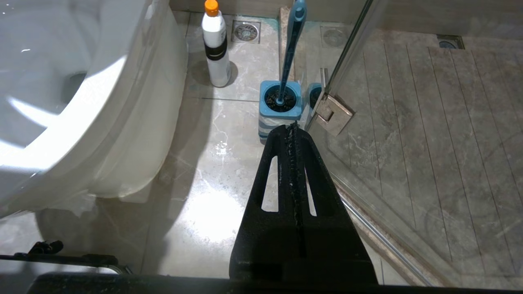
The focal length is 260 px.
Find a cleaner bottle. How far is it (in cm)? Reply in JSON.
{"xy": [213, 23], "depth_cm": 63.6}
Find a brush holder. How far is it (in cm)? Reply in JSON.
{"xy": [276, 114], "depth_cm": 62.5}
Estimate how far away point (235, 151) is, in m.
0.763
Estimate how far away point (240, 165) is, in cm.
74.7
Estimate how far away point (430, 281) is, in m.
0.589
